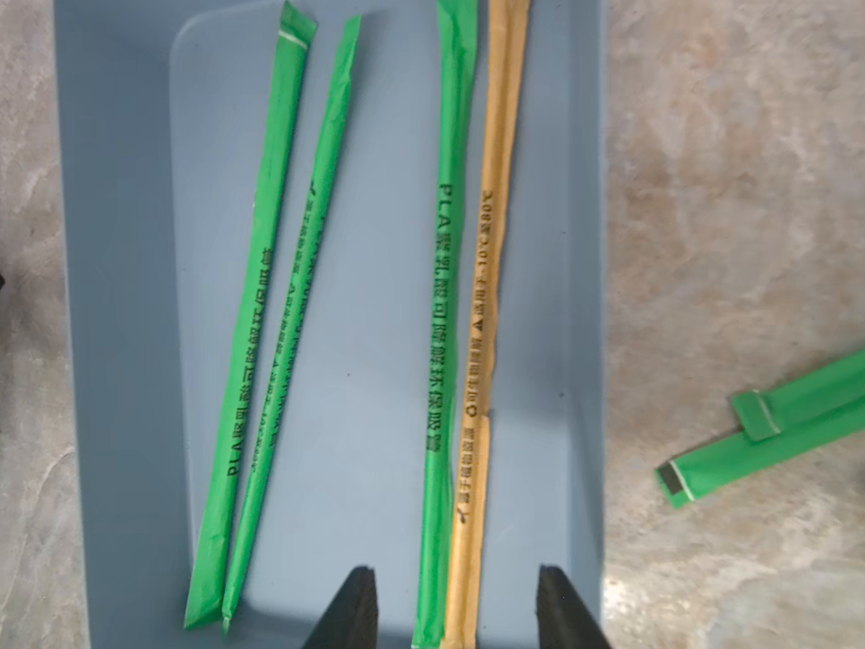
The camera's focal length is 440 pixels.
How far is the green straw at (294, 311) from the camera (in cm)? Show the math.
Real span ≈ 23.9 cm
Endpoints: (228, 628), (356, 16)
Apparent span = sqrt((356 - 228)^2 + (628 - 16)^2) = 625 px
Distance = focal length * real span / apparent span = 440 * 23.9 / 625 = 16.8 cm
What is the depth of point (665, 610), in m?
0.16
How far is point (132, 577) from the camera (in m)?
0.18
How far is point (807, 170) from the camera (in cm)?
14.1
